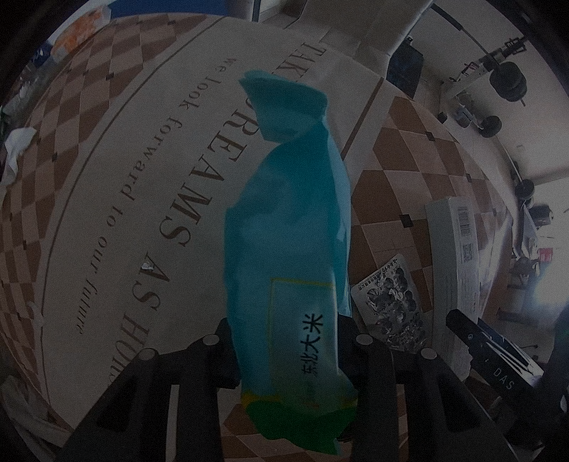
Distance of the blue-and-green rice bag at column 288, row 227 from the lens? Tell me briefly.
0.075 m or so.
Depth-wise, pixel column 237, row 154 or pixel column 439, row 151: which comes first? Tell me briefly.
Closer: pixel column 237, row 154
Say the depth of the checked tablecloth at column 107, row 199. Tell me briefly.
0.149 m or so.
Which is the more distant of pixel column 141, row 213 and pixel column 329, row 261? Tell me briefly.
Pixel column 141, row 213 sits farther back.
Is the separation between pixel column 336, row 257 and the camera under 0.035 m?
No.
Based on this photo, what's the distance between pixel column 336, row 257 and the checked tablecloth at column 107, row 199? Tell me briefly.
The distance is about 0.205 m.
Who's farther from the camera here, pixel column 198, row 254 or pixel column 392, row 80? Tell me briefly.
The farther one is pixel column 392, row 80.
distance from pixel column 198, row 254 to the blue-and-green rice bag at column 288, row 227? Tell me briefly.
Just about 0.114 m.
